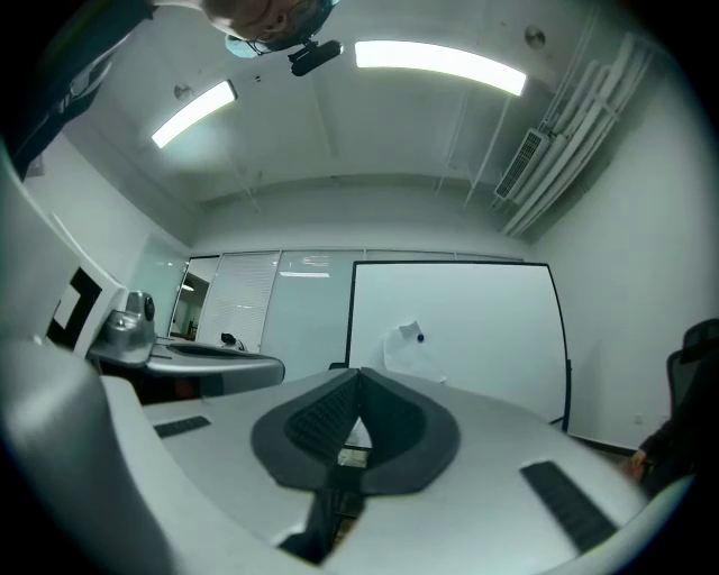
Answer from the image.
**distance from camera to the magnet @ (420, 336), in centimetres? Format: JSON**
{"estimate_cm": 68.3}

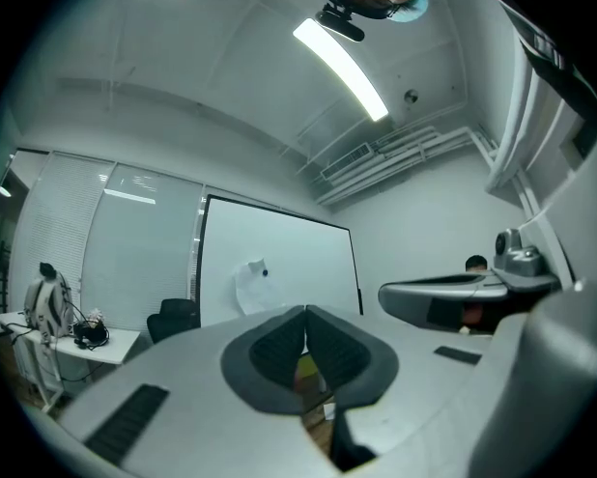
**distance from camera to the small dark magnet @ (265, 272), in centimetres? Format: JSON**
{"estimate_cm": 72.8}

